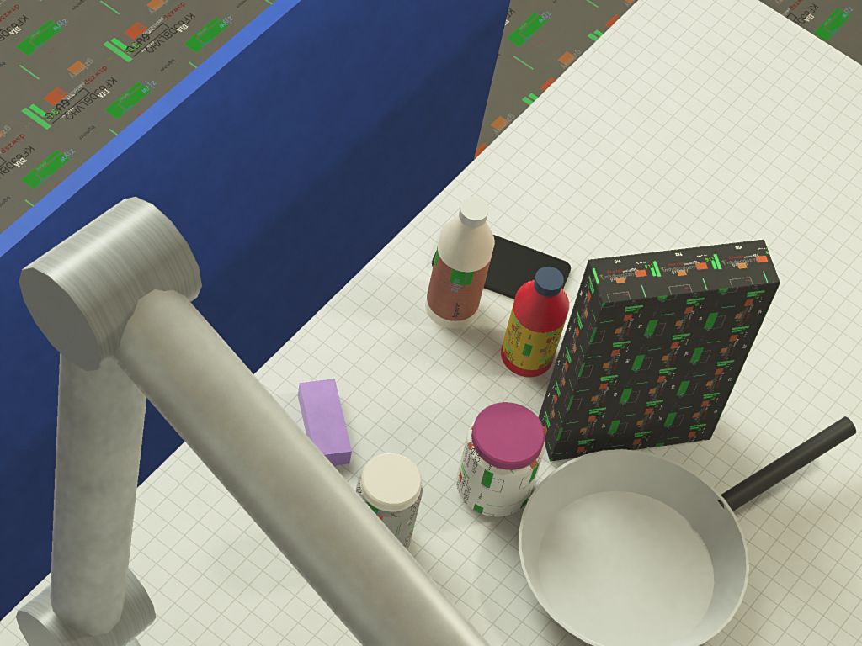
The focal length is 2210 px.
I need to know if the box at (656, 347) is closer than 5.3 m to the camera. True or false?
true
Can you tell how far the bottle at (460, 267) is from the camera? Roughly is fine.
~2.3 m
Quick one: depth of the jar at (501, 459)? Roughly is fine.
~2.2 m
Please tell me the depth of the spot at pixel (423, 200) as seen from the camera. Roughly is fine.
~3.3 m
